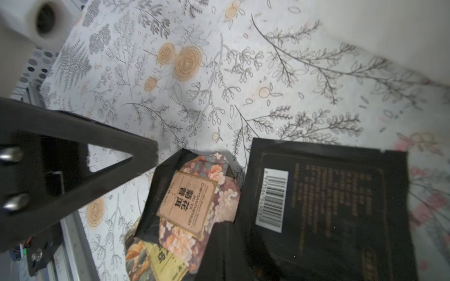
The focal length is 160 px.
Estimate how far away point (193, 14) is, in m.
0.185
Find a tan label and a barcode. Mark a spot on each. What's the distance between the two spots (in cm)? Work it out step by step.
Tan label: at (185, 205), depth ≈ 12.1 cm
Barcode: at (272, 197), depth ≈ 10.6 cm
Difference across the image ≈ 6.3 cm
Depth difference = 12.1 - 10.6 = 1.5 cm
Distance = sqrt(difference across the image^2 + depth difference^2) = sqrt(6.3^2 + 1.5^2) = 6.5 cm
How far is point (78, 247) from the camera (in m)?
0.199
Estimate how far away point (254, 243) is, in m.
0.098
